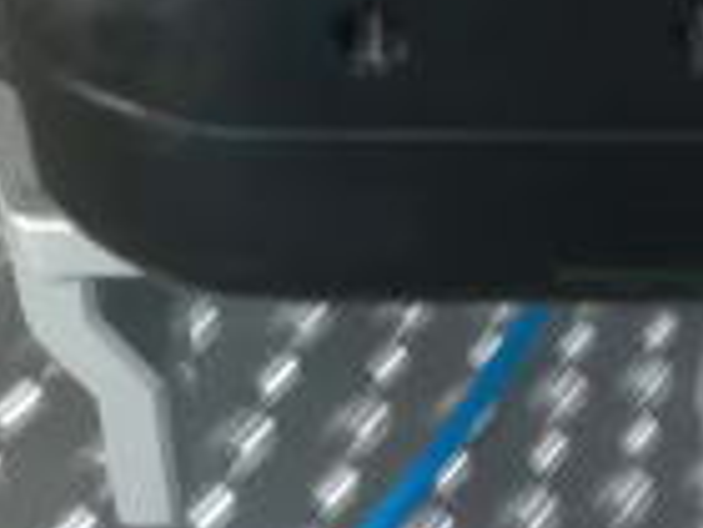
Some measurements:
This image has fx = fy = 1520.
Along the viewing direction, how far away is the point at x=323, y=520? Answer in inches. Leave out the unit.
7.9

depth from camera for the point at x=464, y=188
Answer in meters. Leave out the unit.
0.091

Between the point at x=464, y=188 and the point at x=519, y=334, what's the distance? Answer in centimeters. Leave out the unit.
15.7

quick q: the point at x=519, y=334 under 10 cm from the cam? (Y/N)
N

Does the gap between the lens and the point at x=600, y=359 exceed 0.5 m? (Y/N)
N

